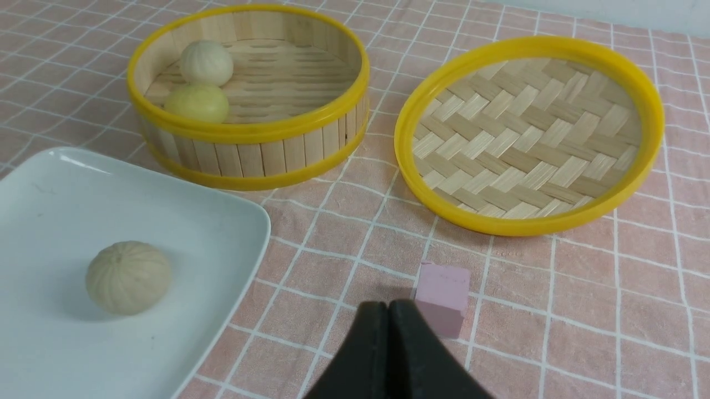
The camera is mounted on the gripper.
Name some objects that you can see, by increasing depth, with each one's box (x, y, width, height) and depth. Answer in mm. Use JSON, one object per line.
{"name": "pink block", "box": [415, 262, 55, 76], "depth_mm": 331}
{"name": "round beige dumpling", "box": [85, 241, 86, 75], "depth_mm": 334}
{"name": "white tray", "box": [0, 148, 270, 251], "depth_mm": 422}
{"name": "light green dumpling", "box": [164, 83, 66, 41], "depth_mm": 443}
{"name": "woven bamboo steamer lid", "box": [395, 37, 269, 199], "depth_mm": 461}
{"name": "round beige dumpling", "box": [180, 40, 54, 46], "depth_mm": 484}
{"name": "bamboo steamer basket", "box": [127, 4, 242, 187], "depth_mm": 503}

